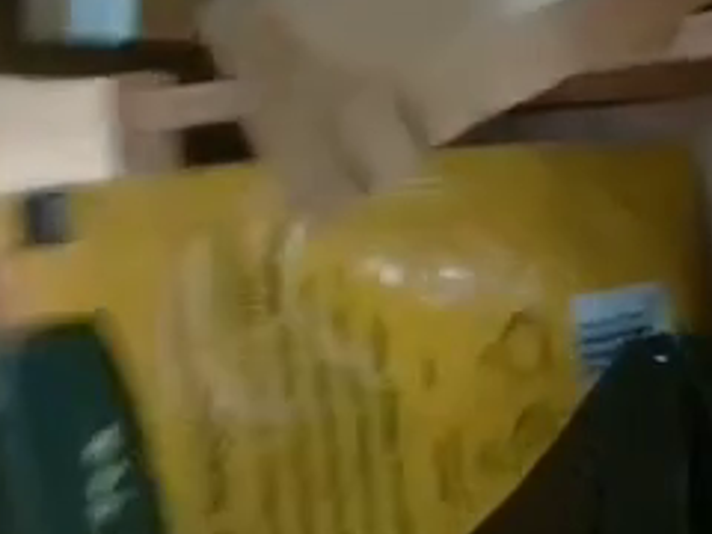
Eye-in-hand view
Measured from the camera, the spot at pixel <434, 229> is 9.8 cm away.
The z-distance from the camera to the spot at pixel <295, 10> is 9.1 cm.
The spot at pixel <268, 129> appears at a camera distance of 9.5 cm.
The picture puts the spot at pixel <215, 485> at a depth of 10.4 cm.
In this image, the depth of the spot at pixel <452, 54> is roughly 9.1 cm.
